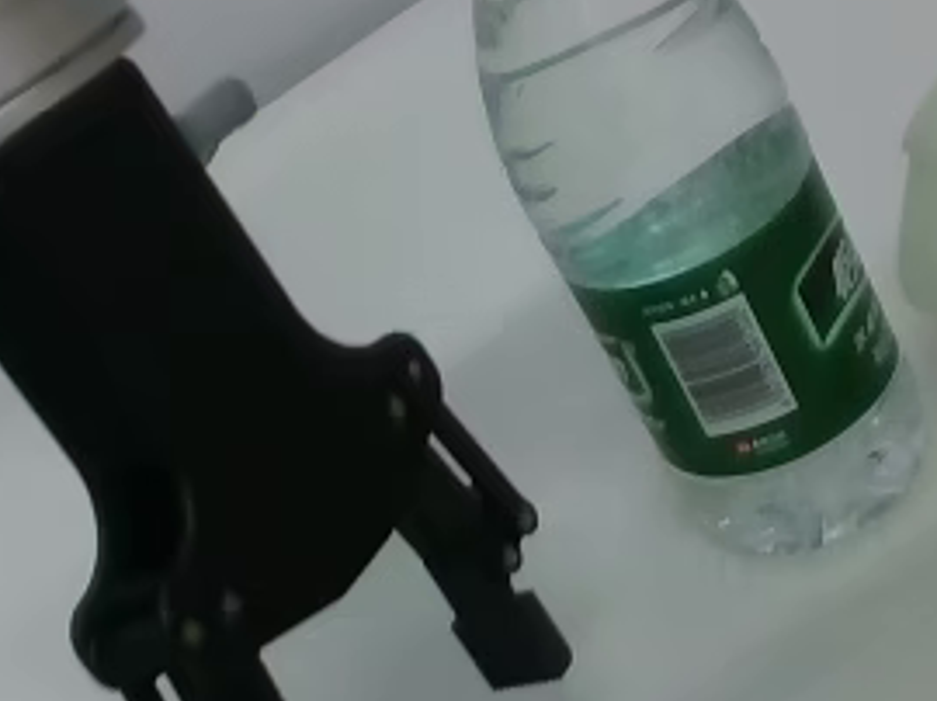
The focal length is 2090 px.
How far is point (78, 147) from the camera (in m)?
0.33
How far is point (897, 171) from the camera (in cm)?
58.5
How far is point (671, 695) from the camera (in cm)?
45.8
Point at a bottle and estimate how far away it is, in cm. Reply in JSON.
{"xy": [661, 168], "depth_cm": 41.8}
